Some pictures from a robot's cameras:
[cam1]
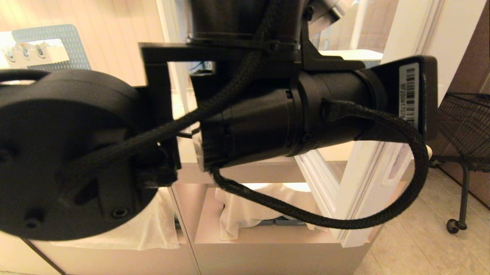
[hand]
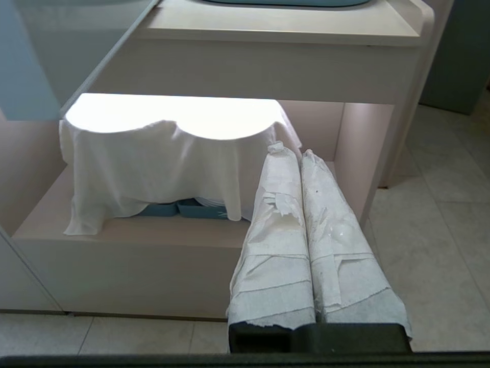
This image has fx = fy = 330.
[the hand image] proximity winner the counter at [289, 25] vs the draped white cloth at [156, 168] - The counter
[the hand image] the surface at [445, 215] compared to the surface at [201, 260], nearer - The surface at [201, 260]
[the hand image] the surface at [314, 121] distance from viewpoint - 97.6 centimetres
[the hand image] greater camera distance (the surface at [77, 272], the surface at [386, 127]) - The surface at [77, 272]
